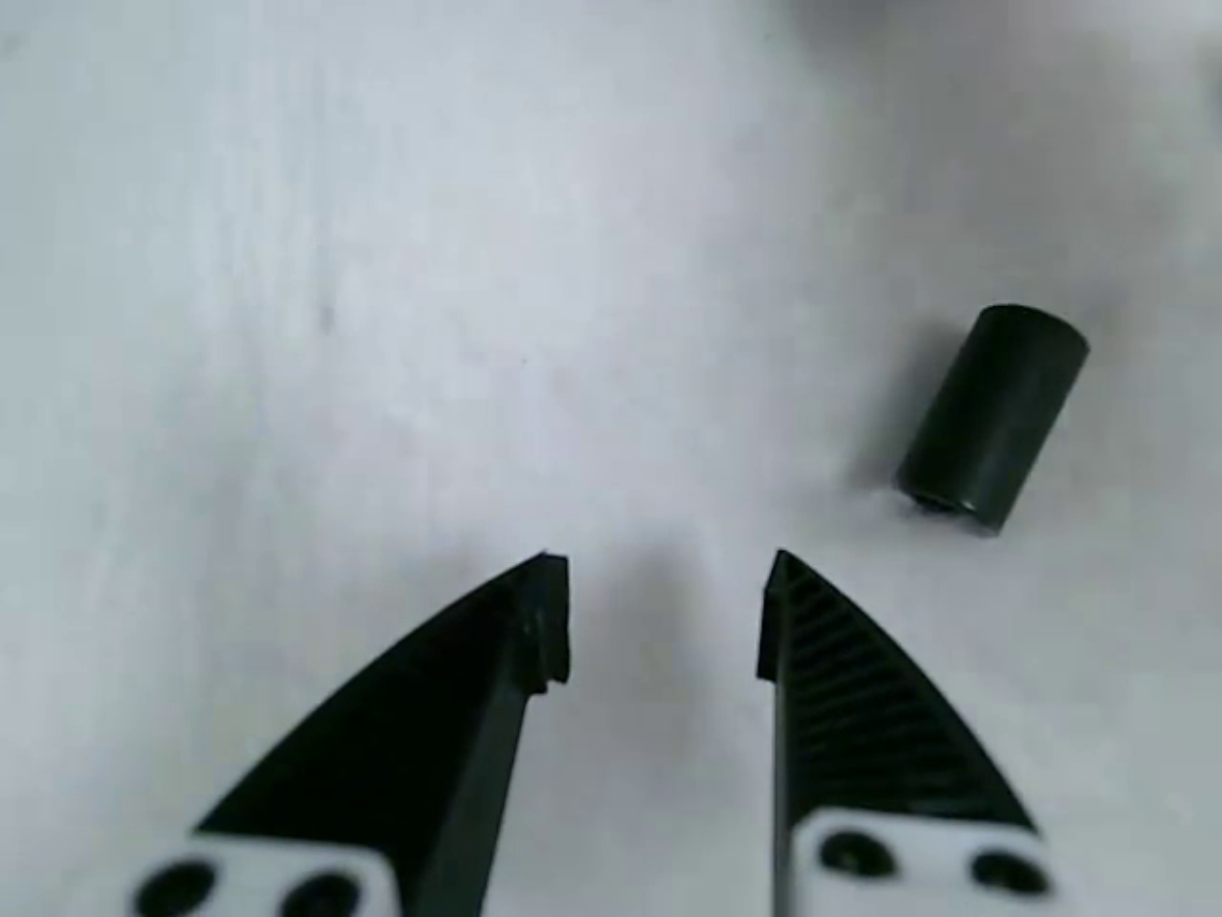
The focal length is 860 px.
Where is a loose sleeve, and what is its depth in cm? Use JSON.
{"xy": [991, 444], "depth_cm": 13.3}
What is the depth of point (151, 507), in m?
0.183
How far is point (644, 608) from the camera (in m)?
0.153
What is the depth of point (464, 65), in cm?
19.4
